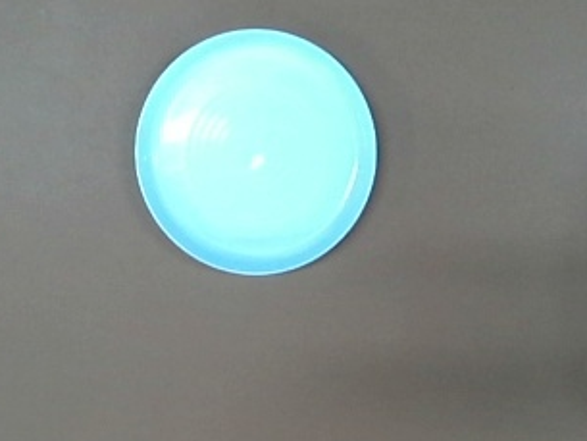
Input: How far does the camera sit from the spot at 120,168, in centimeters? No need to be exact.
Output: 60 cm
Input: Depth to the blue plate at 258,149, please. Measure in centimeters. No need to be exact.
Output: 59 cm
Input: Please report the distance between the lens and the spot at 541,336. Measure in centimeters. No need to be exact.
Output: 61 cm
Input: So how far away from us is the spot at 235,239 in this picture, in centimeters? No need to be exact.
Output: 60 cm
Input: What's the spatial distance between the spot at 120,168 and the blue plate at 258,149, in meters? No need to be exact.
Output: 0.11 m
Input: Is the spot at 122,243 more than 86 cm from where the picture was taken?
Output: no
